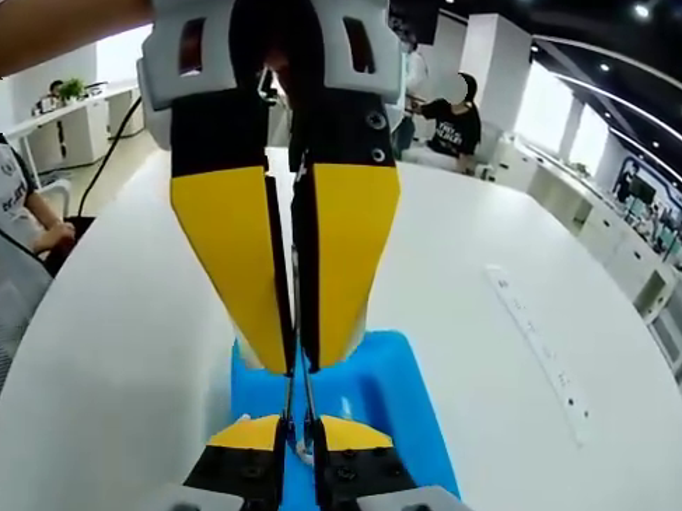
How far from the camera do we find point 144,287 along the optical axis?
25.4 cm

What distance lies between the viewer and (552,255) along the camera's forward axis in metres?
0.537

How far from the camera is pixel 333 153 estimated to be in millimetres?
68

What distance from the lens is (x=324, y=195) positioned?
2.61 inches

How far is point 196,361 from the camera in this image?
0.206m

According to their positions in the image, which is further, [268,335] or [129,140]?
[129,140]

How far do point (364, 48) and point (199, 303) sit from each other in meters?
0.254

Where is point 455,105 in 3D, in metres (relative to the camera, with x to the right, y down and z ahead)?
(0.810, -1.036, 1.751)

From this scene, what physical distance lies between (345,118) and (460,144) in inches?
83.92

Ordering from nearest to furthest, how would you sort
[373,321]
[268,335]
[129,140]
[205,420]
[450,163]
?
1. [268,335]
2. [205,420]
3. [373,321]
4. [450,163]
5. [129,140]

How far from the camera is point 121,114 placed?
2.642m

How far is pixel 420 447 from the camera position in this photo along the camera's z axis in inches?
6.43

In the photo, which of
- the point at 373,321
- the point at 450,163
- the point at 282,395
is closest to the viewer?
the point at 282,395

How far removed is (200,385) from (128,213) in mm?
313

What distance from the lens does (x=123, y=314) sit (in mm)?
221

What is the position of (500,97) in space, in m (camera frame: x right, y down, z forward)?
(2.185, -2.147, 3.147)

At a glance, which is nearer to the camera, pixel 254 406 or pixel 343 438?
pixel 343 438

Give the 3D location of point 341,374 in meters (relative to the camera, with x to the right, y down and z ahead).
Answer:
(0.001, 0.092, 0.219)

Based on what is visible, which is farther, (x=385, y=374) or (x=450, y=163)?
(x=450, y=163)

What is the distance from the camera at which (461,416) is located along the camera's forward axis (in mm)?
214

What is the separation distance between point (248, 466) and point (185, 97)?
0.329 feet

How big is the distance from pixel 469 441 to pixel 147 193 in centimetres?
54.5

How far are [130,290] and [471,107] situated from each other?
2.142 meters
